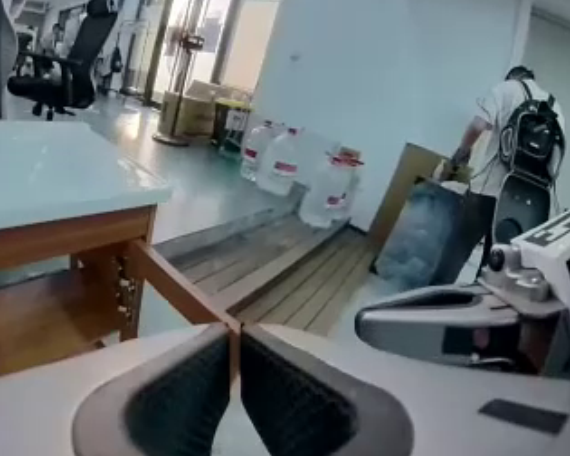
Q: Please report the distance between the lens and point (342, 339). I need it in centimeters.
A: I'd say 129.9 centimeters.
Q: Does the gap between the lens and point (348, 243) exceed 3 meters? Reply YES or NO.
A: NO
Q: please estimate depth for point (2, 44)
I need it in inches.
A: Roughly 16.4 inches.
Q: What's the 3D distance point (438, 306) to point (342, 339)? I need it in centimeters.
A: That's roughly 121.4 centimeters.
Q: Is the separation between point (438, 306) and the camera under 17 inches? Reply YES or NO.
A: YES
